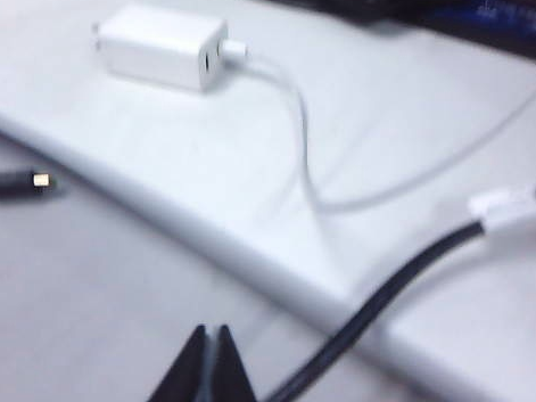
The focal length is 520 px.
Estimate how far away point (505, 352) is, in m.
0.187
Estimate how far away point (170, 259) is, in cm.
28.4
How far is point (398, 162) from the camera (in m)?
0.269
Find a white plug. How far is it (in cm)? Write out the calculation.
Pixel: (150, 43)
Endpoints: (97, 34), (220, 56)
Apparent size = √((220 - 97)² + (56 - 34)²) = 125 px
Physical size ≈ 7.6 cm
Depth = focal length · physical size / apparent size = 520 · 7.6 / 125 = 31.6 cm
